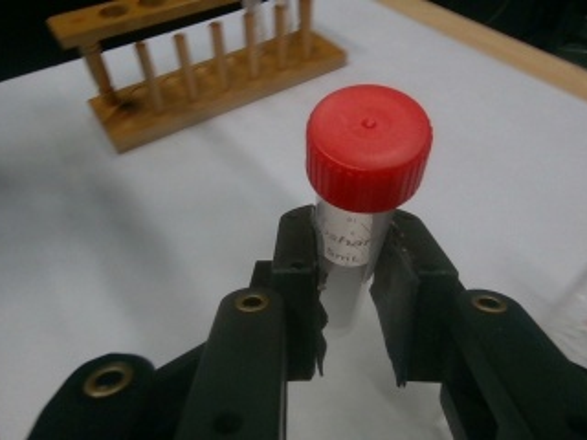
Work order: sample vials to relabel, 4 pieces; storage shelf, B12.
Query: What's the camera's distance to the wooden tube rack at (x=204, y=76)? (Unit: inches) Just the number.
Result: 14.6
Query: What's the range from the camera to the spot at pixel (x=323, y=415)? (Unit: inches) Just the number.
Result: 7.8
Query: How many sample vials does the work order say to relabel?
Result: The work order says to relabel 4 sample vials.
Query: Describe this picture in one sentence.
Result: A dark gripper holds a small clear tube with a red screw cap above a white surface, with a wooden test tube rack in the background.
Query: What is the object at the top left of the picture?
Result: It is a wooden test tube rack.
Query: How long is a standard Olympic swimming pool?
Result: A standard Olympic swimming pool is 50 metres long.
